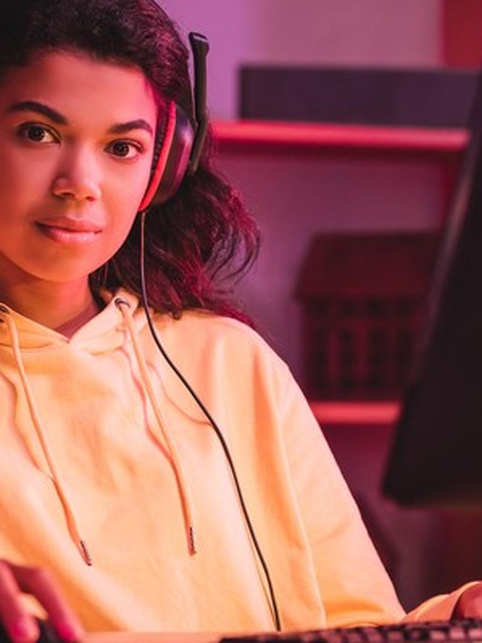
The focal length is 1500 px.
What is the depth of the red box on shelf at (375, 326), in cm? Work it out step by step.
Edges: (365, 231), (365, 401)
Real span ≈ 29.8 cm
Span in the image = 401 - 231 = 170 px
Distance = focal length * real span / span in the image = 1500 * 29.8 / 170 = 262.9 cm
